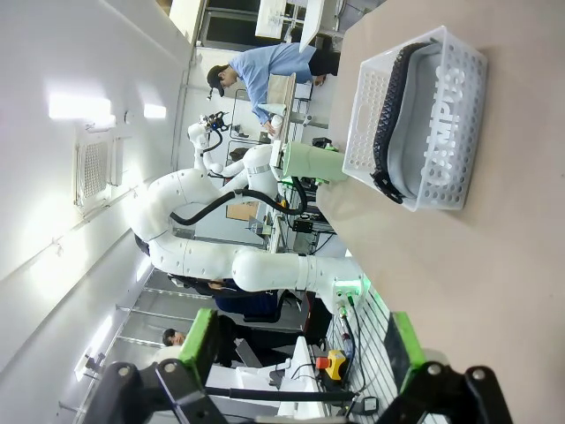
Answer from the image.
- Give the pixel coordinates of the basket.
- 371,98
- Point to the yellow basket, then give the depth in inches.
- I can't find the yellow basket in this picture.
